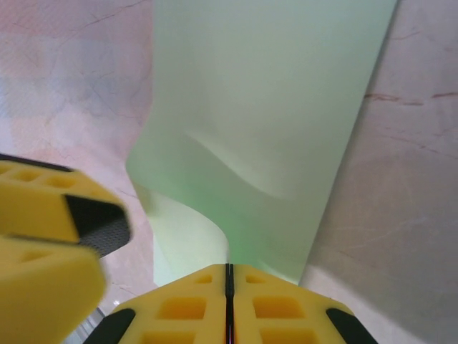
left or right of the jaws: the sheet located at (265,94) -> Easy: right.
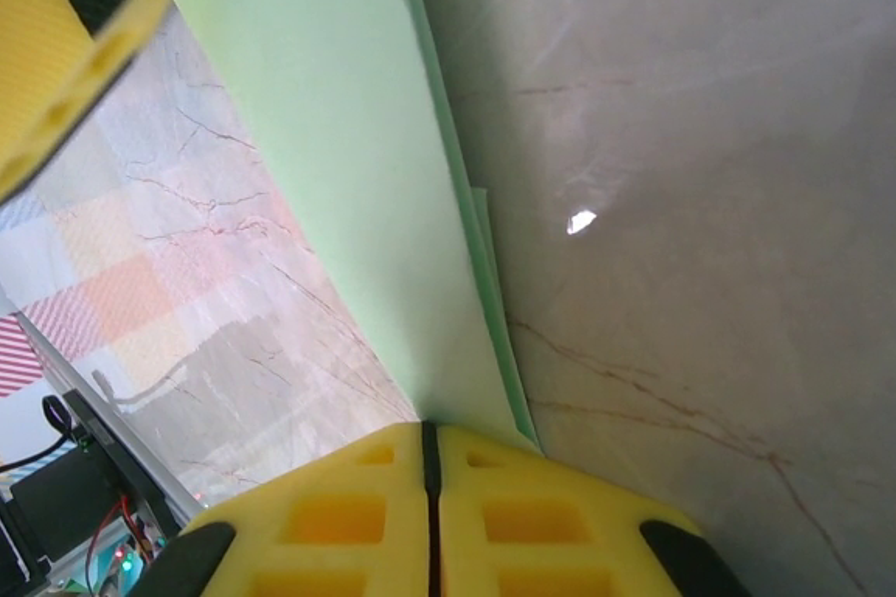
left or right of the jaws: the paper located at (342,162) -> Easy: left.
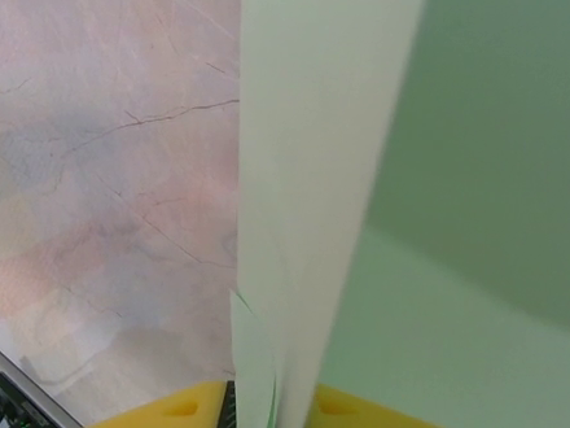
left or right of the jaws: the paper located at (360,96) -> Easy: right.
